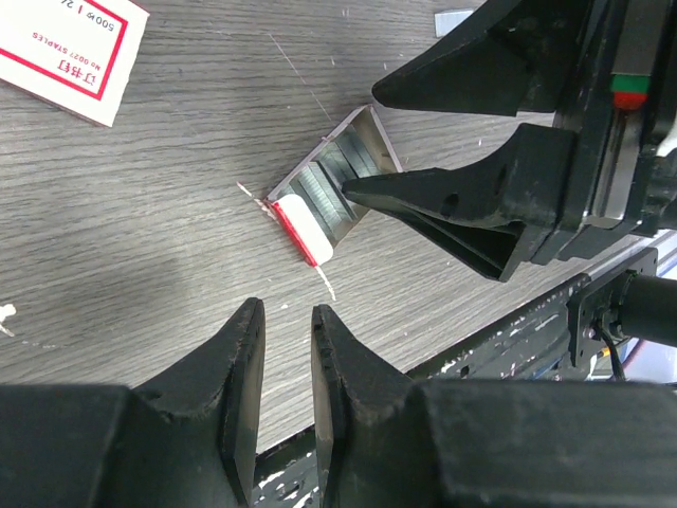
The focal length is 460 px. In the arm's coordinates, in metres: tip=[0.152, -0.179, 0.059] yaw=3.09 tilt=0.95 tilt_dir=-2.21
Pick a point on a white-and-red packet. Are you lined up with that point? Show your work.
White-and-red packet: at (56, 47)
Spot straight below the gripper: (212, 288)
Offset right in the image ≈ -0.057 m
Offset up in the image ≈ 0.080 m
Image right, in the arm's axes = (cos(yaw), sin(yaw)) = (cos(3.09), sin(3.09)) = (-0.999, 0.052)
Image up, in the arm's axes = (-sin(yaw), cos(yaw)) = (-0.052, -0.999)
Move = offset right × image right + offset up × image up = -0.057 × (-0.999, 0.052) + 0.080 × (-0.052, -0.999) = (0.053, -0.083) m
Goal = tip + move = (0.152, -0.179) + (0.053, -0.083) = (0.205, -0.262) m
Length of the move = √(0.053² + (-0.083)²) = 0.098 m
Lined up (within 0.02 m)? 0.098 ≥ 0.02, so no
